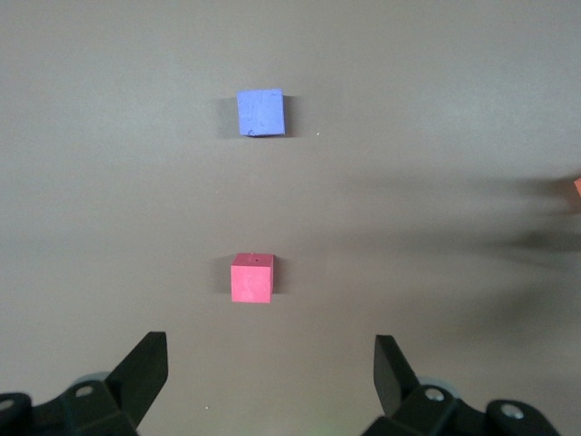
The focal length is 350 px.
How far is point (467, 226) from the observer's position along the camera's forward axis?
0.570m

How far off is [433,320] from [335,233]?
23.2 cm

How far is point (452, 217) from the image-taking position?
0.567 m

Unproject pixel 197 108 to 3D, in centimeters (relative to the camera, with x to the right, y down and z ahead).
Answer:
(-14.6, -17.3, 53.5)

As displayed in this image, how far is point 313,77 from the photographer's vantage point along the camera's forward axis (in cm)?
52.4

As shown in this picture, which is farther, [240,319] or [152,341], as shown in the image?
[240,319]

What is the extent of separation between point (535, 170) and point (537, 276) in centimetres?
18.0

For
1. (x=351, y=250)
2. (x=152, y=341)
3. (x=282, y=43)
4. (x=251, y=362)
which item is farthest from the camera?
(x=251, y=362)

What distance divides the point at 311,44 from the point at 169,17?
211 millimetres

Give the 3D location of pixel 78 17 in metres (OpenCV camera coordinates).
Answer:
(-0.313, -0.298, 0.509)

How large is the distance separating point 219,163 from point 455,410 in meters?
0.504

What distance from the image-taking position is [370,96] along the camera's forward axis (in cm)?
52.9

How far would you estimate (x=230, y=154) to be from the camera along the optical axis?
55.1cm

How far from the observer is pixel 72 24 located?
511 mm

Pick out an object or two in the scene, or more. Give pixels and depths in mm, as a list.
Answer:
- pinkish-red cube [251,277]: 532 mm
- purple-blue cube [261,113]: 481 mm

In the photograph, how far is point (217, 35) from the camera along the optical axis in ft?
1.680

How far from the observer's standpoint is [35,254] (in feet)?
1.937

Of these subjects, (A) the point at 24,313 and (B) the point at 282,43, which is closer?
(B) the point at 282,43
